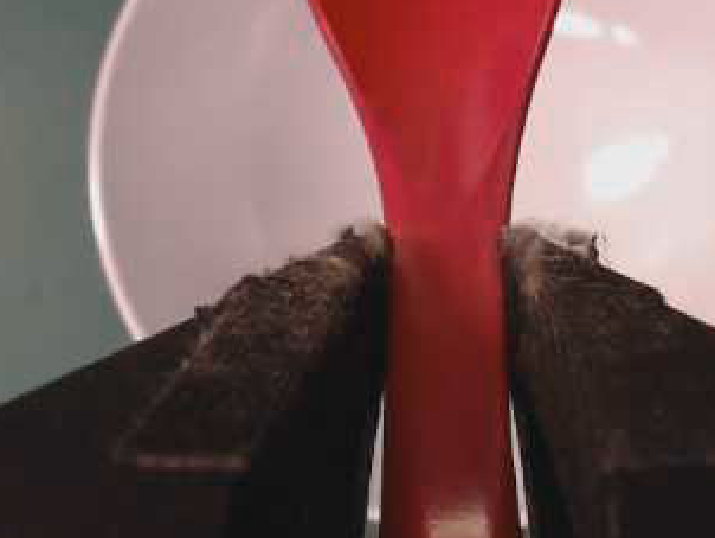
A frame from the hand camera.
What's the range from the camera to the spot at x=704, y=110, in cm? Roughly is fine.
34 cm
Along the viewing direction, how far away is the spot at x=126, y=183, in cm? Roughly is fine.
32 cm
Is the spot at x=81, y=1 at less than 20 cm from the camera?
no
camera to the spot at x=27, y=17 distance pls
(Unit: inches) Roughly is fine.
16 in
